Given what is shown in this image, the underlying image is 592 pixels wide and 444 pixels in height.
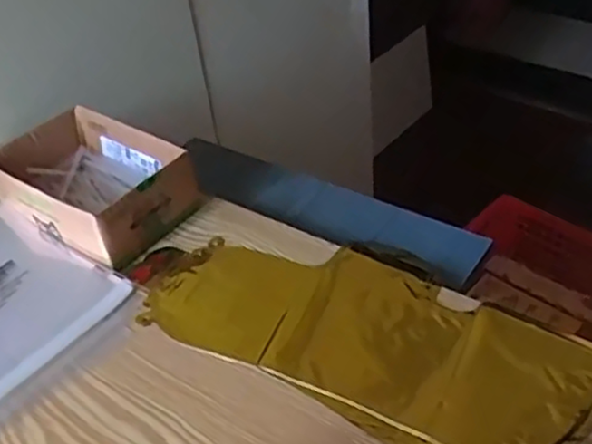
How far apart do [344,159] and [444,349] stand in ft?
3.62

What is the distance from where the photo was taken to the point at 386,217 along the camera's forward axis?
74.1cm

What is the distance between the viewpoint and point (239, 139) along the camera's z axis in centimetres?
158.6

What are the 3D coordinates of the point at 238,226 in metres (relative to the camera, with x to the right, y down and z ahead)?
(-0.058, 0.005, 0.694)

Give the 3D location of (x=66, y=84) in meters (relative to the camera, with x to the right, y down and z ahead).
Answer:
(-0.345, -0.206, 1.043)

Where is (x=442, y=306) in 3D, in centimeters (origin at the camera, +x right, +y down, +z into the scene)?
(12.8, 7.4, 58.5)

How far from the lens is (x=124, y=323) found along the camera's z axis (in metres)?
0.60

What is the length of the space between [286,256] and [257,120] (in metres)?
0.98

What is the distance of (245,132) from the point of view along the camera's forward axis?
5.196ft

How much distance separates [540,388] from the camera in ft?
1.65

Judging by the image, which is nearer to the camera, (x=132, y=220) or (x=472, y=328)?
(x=472, y=328)

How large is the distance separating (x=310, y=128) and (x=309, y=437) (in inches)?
45.53

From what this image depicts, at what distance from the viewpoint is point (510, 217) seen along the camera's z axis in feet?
3.67

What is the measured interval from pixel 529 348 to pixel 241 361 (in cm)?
23.5

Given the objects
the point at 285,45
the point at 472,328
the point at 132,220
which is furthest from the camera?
the point at 285,45

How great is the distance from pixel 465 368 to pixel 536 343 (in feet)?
0.22

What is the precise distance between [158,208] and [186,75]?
1.624 feet

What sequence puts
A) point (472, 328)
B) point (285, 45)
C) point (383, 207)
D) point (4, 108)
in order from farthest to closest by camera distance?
1. point (285, 45)
2. point (4, 108)
3. point (383, 207)
4. point (472, 328)

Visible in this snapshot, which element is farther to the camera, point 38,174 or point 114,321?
point 38,174

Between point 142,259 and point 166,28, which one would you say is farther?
point 166,28

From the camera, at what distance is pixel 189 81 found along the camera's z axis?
111.8 cm

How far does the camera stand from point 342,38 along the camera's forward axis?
1.58 metres

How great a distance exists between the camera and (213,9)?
151.9 cm
